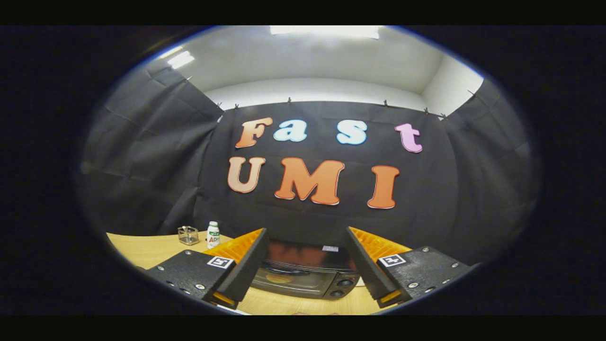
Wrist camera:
Earlier step: the oven timer was set to N4 minutes.
Prompt: Depth of the small white bottle located at (214, 234) from the viewer? Round it.
Response: ~41 cm

Prompt: What does the tabletop look like it's made of?
Response: Light-coloured wood

Prompt: If you stretched a string from the small white bottle located at (214, 234) straight to point (232, 246), how long would it be? Round it.
Response: ~52 cm

Prompt: What was the oven timer set to in the earlier step?
Response: The oven timer was set to N4 minutes.

Prompt: Give this photo a short caption.
Response: Gripper facing a toaster oven and "Fast UMI" sign

Prompt: Describe what the picture shows.
Response: A fisheye view past two gripper fingers shows a table with a toaster oven and a small white bottle, in front of a black curtain with colourful letters spelling "Fast UMI".

